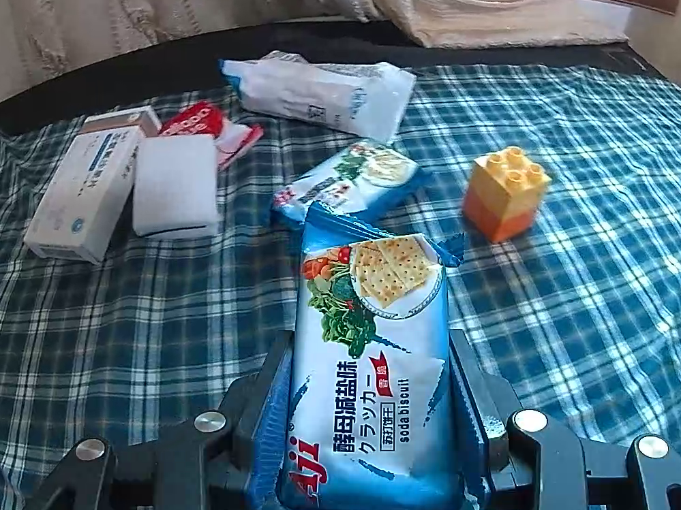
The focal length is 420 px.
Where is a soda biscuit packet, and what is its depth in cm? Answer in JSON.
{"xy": [371, 367], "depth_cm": 10.3}
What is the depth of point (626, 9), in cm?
53.5
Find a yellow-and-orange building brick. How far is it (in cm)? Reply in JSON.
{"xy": [508, 193], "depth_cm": 20.6}
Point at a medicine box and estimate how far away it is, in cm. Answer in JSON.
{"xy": [88, 190], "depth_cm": 20.1}
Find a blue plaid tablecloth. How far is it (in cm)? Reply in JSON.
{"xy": [31, 367], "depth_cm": 15.7}
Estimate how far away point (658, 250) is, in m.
0.230
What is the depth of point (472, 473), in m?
0.078
